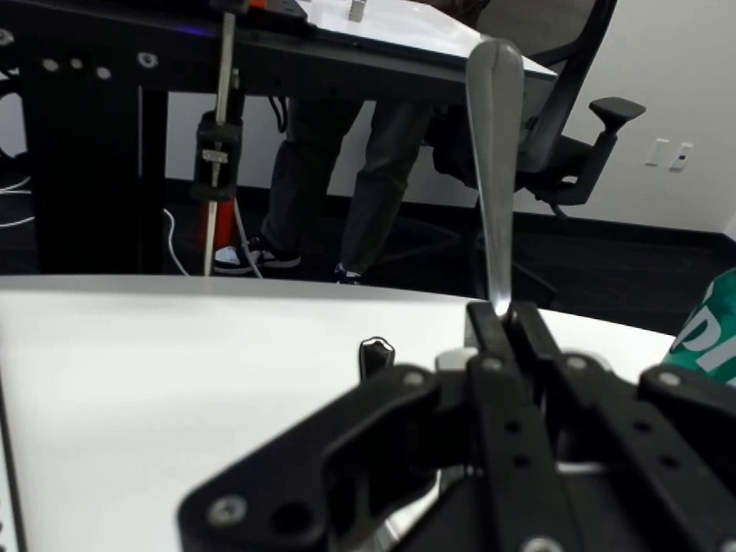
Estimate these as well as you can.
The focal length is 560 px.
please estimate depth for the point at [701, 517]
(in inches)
2.8 inches
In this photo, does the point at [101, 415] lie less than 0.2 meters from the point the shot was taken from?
No
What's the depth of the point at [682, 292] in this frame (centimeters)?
226.3 centimeters
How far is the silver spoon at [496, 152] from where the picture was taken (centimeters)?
16.8 centimeters
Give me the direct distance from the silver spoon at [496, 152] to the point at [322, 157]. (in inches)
55.5 inches
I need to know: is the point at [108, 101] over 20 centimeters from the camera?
Yes
